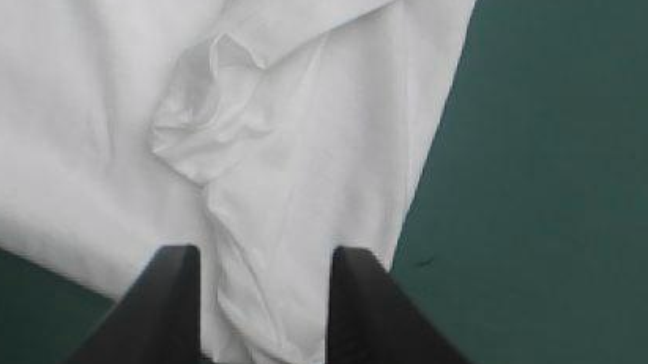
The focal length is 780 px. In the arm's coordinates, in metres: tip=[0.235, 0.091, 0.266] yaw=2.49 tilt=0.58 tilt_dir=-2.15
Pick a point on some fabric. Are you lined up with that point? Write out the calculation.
Fabric: pixel (101, 11)
Where the gripper would land: (275, 280)
Gap right in the picture ≈ -0.073 m
Gap up in the picture ≈ 0.106 m
Picture right, in the arm's axes = (cos(yaw), sin(yaw)) = (cos(2.49), sin(2.49)) = (-0.795, 0.606)
Picture up, in the arm's axes = (-sin(yaw), cos(yaw)) = (-0.606, -0.795)
Move = gap right * picture right + gap up * picture up = -0.073 * (-0.795, 0.606) + 0.106 * (-0.606, -0.795) = (-0.006, -0.129) m
Goal = tip + move = (0.235, 0.091) + (-0.006, -0.129) = (0.229, -0.038) m
Distance to move = sqrt((-0.006)^2 + (-0.129)^2) = 0.129 m
Lined up (within 0.02 m)? 0.129 >= 0.02, so no
